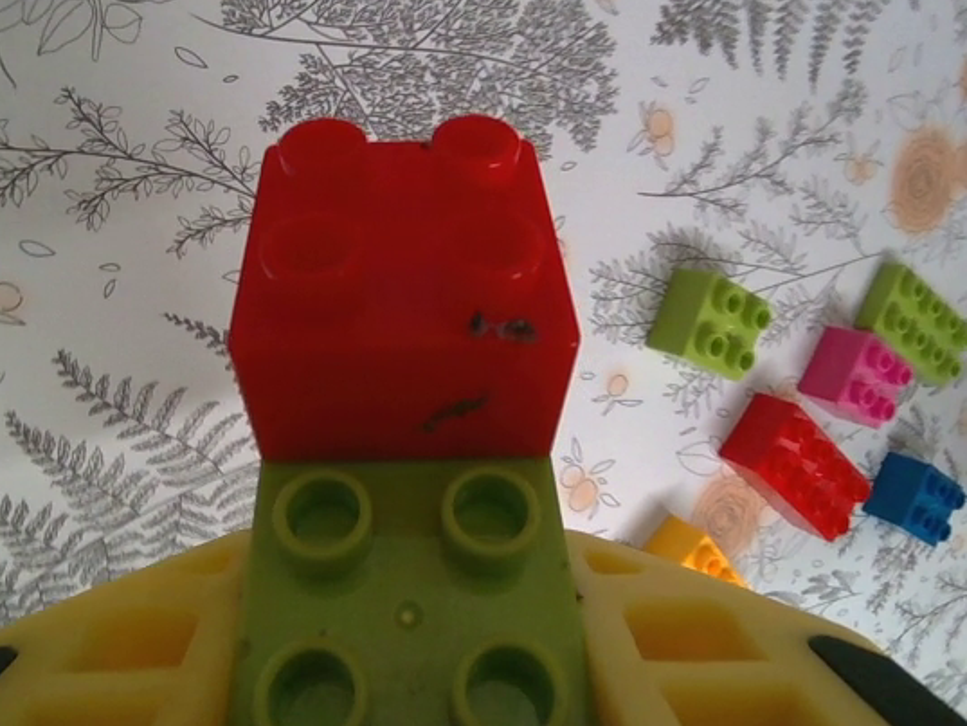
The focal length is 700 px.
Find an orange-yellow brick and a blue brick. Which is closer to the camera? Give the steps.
Orange-yellow brick: pixel (676, 541), depth ≈ 26.6 cm
Blue brick: pixel (917, 498), depth ≈ 31.0 cm
Depths: 26.6 < 31.0
Closer: orange-yellow brick
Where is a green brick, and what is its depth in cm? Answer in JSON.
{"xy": [413, 609], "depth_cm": 6.4}
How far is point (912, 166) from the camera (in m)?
0.302
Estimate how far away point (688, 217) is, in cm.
25.8
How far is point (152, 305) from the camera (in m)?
0.190
